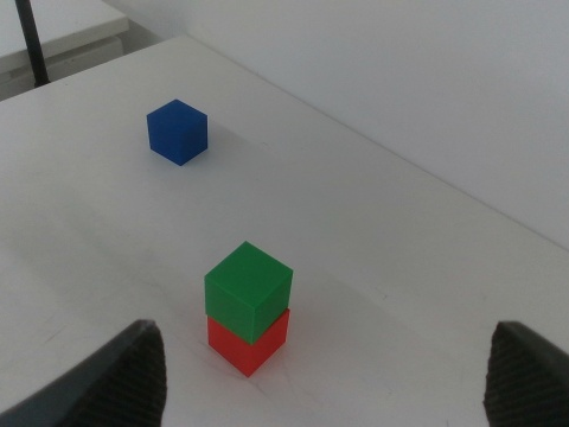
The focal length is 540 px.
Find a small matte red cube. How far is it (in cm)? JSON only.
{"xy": [244, 355], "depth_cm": 45.8}
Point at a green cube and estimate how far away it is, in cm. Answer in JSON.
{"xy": [247, 282], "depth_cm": 41.6}
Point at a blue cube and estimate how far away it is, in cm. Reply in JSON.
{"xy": [176, 120], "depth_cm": 62.9}
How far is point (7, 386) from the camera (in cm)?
45.2
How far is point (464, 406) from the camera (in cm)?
48.2
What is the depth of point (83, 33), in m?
0.873
